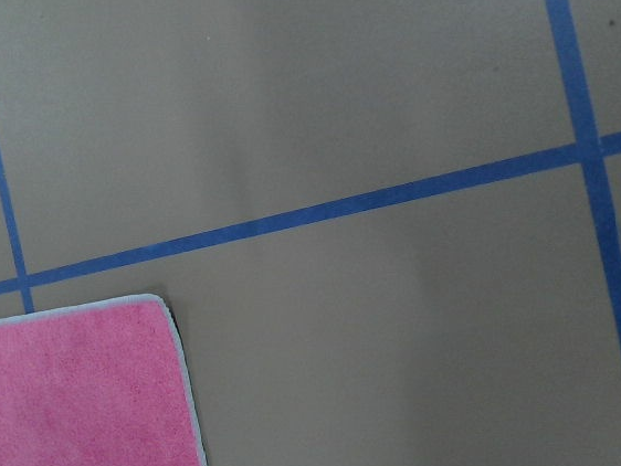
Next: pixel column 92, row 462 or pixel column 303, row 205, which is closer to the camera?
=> Pixel column 303, row 205
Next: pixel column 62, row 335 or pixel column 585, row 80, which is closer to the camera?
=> Pixel column 585, row 80
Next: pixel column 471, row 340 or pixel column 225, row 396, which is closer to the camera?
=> Pixel column 471, row 340
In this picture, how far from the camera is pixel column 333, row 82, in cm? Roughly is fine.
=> 30 centimeters
